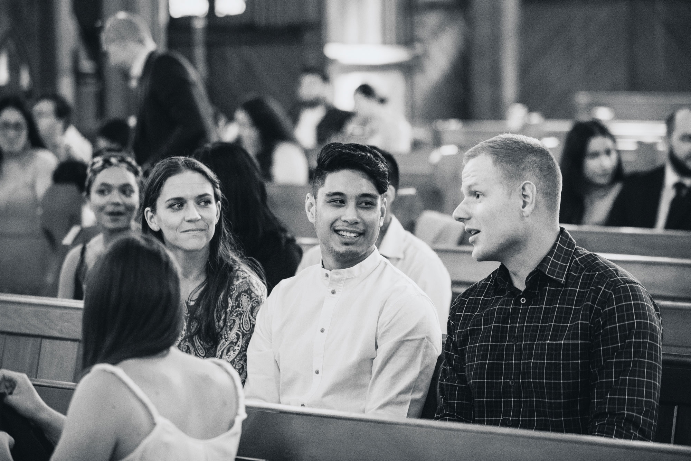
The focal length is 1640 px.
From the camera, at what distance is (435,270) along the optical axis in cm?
594

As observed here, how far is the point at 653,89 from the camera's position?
24012 mm

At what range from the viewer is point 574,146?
29.7 ft

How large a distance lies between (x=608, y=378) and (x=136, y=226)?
131 inches

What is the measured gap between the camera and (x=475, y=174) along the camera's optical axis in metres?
4.06

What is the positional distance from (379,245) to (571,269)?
2236 millimetres

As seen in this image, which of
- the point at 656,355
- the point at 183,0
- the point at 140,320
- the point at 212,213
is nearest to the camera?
the point at 140,320

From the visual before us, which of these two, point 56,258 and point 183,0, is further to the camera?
point 183,0

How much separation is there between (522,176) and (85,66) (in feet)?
48.4

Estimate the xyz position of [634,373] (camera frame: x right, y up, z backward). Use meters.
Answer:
(0.63, -0.31, -3.56)

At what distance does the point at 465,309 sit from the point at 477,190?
0.33m

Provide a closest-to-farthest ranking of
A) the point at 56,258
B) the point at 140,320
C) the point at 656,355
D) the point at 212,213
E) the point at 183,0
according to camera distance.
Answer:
the point at 140,320 → the point at 656,355 → the point at 212,213 → the point at 56,258 → the point at 183,0

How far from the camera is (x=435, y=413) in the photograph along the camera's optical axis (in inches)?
168

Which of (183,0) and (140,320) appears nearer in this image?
(140,320)

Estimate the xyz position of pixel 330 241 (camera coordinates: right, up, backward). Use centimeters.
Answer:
(-4, -3, -449)

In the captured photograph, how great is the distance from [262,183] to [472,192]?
2233 millimetres

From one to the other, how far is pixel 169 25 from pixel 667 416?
1839cm

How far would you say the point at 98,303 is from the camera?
10.0 ft

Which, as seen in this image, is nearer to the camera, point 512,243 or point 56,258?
point 512,243

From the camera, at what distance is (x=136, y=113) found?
9298mm

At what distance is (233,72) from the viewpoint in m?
22.2

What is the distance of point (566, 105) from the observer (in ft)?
81.6

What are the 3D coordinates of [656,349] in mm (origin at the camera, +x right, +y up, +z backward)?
(688, -263, -3619)
